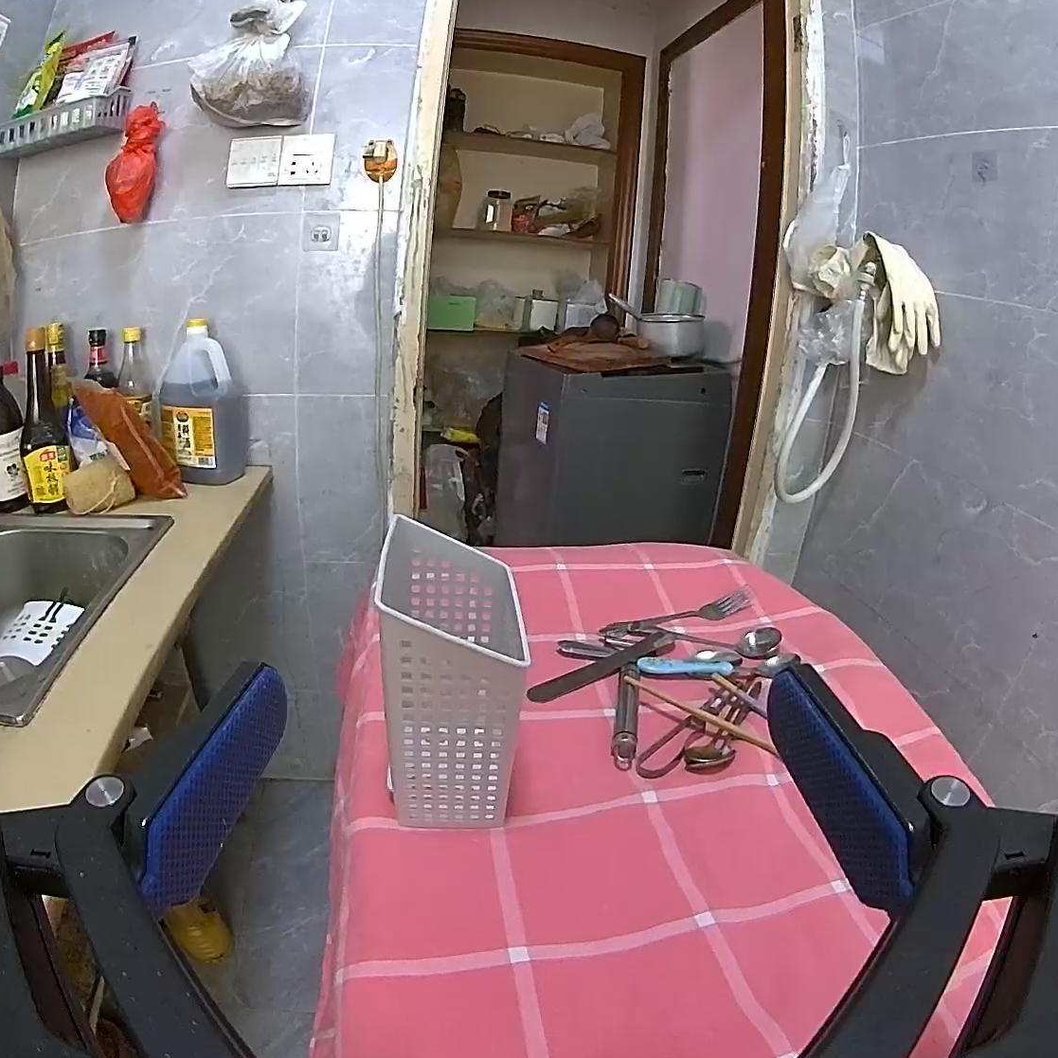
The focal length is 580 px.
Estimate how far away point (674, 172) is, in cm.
174.3
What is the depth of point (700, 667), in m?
0.487
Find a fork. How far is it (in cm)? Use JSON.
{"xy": [739, 599], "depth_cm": 60.5}
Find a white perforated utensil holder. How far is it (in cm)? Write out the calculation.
Pixel: (455, 662)
Edges: (383, 676), (528, 663)
Size in pixels = √((528 - 383)² + (676 - 663)²) = 146 px
Real size ≈ 7.1 cm
Distance from the camera = focal length × real size / size in pixels = 580 × 7.1 / 146 = 28.2 cm
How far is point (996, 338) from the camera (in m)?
0.647
